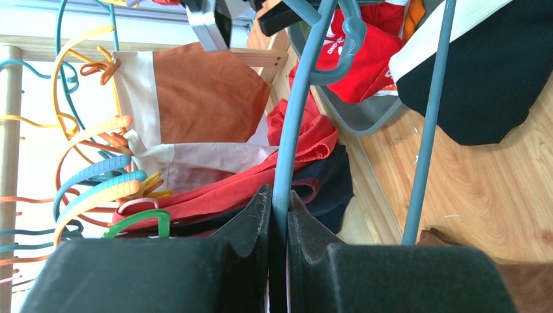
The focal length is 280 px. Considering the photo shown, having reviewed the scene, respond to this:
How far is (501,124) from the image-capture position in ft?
0.963

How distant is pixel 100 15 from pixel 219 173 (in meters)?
0.767

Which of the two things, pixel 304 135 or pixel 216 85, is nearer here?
pixel 304 135

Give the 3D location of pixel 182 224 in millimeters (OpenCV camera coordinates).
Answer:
(-126, 83, 358)

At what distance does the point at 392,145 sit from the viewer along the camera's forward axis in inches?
18.37

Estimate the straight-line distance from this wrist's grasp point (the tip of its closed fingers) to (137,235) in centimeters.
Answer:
25.7

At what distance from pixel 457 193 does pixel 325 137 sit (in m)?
0.200

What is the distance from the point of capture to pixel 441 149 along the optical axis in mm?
390

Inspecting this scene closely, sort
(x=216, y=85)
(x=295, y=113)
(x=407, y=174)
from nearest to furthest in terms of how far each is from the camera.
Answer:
(x=295, y=113) → (x=407, y=174) → (x=216, y=85)

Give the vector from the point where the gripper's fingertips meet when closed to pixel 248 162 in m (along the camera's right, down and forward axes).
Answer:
(-0.048, -0.014, 0.261)

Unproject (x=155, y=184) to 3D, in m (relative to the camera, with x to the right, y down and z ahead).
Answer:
(-0.153, 0.031, 0.341)

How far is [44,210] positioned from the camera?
0.412 metres

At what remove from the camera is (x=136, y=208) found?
0.981 feet

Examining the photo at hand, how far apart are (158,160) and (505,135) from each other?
40.9 centimetres

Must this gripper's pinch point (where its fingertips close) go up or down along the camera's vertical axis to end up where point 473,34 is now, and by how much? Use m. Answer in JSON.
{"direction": "up", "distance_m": 0.144}

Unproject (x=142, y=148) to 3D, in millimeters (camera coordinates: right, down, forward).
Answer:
(-180, -14, 363)

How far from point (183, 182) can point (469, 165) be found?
1.246ft

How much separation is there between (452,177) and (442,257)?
0.409 m

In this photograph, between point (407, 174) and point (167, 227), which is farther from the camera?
point (407, 174)

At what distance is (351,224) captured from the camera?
1.895 ft

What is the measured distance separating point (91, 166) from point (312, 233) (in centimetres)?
30.8

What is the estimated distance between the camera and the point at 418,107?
35.1 cm

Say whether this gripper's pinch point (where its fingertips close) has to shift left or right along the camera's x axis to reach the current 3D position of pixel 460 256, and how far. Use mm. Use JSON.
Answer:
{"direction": "right", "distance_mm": 22}

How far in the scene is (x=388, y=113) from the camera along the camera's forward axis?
38.7 centimetres

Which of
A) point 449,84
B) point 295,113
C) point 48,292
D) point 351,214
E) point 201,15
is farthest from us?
point 351,214

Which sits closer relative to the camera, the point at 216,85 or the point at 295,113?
the point at 295,113

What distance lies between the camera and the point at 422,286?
30 mm
